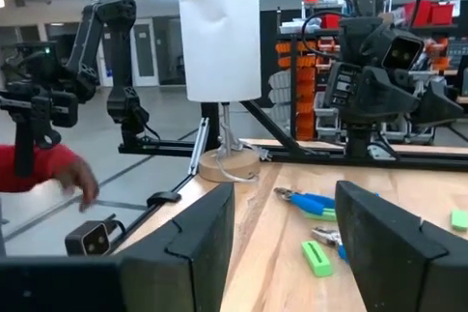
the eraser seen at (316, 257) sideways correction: 2.7 in right
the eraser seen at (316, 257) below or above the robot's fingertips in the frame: Below
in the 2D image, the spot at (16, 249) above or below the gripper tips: Below
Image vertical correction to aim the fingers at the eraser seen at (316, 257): Down
